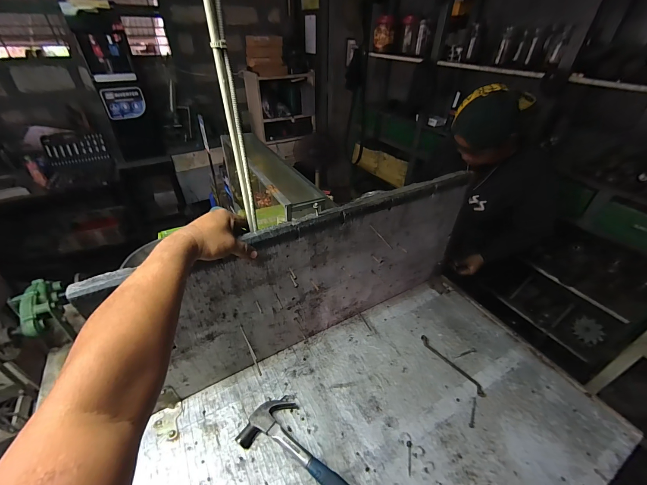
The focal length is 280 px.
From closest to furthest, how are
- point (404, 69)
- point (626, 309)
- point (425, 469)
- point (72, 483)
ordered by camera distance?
point (72, 483), point (425, 469), point (626, 309), point (404, 69)

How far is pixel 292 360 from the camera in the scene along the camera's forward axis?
0.765 meters

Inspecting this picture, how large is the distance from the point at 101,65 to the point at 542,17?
2730mm

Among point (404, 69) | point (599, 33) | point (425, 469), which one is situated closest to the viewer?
point (425, 469)

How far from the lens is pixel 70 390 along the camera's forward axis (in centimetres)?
24.1

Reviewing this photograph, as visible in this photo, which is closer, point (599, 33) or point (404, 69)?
point (599, 33)

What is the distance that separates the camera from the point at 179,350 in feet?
1.920

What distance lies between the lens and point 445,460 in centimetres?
59.6

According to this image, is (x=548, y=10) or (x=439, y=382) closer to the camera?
(x=439, y=382)

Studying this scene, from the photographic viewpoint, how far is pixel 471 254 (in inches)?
42.05

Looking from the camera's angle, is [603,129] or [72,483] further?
[603,129]

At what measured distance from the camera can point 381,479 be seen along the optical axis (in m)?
0.567

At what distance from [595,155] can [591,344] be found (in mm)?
913

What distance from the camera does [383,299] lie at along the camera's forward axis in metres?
0.920

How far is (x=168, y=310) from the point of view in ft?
1.141

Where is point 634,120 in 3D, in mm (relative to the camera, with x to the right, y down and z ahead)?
(1103, -432, 1007)

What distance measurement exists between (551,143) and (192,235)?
1.483 m

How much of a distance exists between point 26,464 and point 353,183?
2.329 meters

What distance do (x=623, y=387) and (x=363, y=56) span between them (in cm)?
211.5

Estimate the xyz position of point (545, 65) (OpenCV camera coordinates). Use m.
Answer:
(0.809, -0.646, 1.037)

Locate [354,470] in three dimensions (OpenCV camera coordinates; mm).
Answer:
(63, 464, 578)

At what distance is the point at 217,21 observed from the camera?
1.183ft

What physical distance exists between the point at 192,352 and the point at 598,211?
144.6 centimetres
